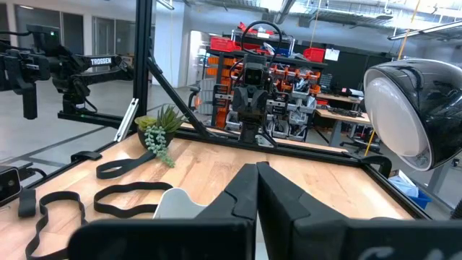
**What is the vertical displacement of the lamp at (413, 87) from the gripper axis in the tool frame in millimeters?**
up: 16 mm

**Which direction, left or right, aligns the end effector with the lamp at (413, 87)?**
right

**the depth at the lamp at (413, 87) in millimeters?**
about 229 mm

